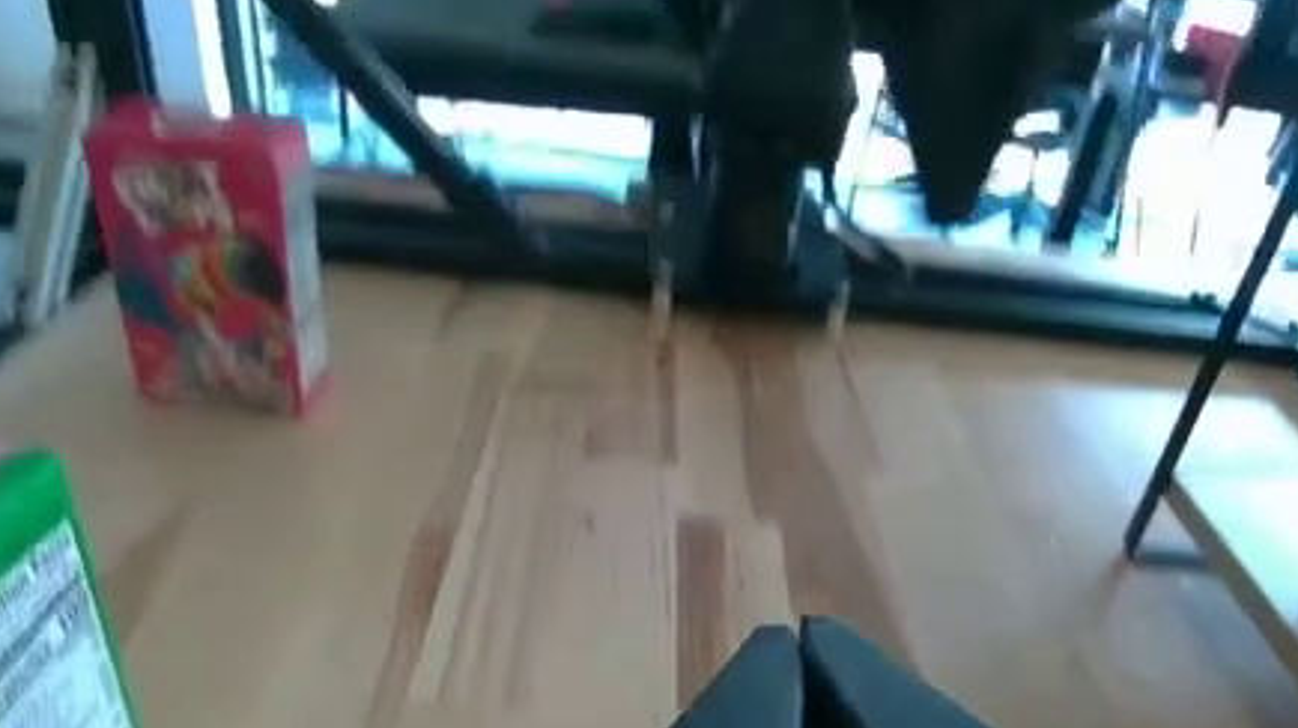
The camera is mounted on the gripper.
Query: Judging by the image, how wide do you think the red box at x=198, y=180 is, in centimetres?
Result: My estimate is 8 centimeters.
Query: I want to know how far the red box at x=198, y=180 is from the camera. Answer in centimetres.
Result: Depth: 38 centimeters.
Query: Longest side of the red box at x=198, y=180 — how long, in centimetres?
Result: It's about 12 centimeters long.
